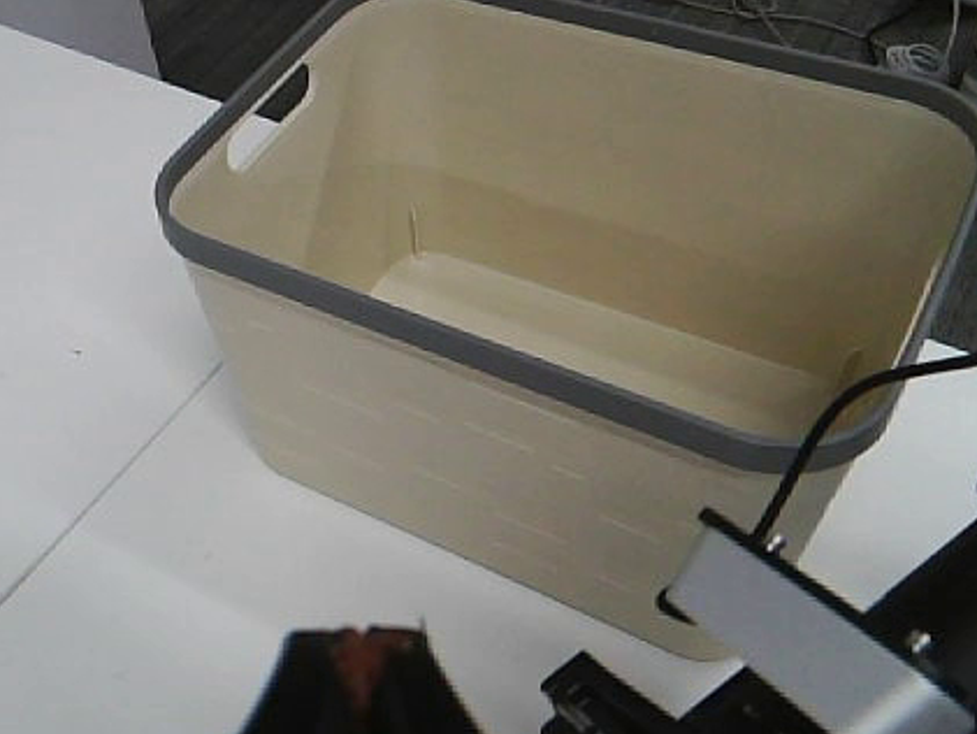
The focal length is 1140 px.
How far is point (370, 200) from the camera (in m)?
0.76
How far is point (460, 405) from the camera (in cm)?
53.2
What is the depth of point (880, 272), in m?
0.64
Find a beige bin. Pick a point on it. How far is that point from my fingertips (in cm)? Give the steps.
Where the fingertips would meet: at (347, 712), depth ≈ 12.1 cm
Beige bin: at (551, 265), depth ≈ 77.1 cm
Forward = object depth - fingertip depth = 77.1 - 12.1 = 65.0 cm
Right of the fingertips ≈ 13.7 cm
Down from the fingertips ≈ -13.0 cm
Total distance = √(forward² + right² + down²) = √(65.0² + 13.7² + (-13.0)²) = 67.7 cm
